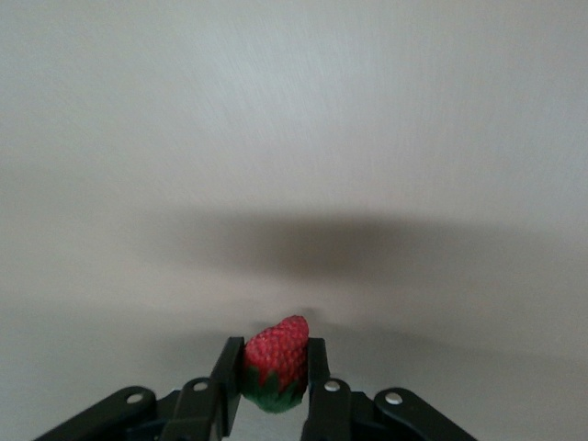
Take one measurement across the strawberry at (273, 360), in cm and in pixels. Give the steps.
Real size ≈ 3.3 cm
Endpoints: (272, 412), (275, 325)
Apparent size = sqrt((275 - 272)^2 + (412 - 325)^2) = 87 px
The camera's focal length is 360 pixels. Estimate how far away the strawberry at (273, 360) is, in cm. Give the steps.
Depth = focal length * real size / apparent size = 360 * 3.3 / 87 = 13.7 cm
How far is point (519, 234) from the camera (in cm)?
16.6
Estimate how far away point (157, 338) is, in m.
0.185
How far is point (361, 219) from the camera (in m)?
0.168
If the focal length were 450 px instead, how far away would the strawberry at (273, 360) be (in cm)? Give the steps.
Depth = focal length * real size / apparent size = 450 * 3.3 / 87 = 17.1 cm
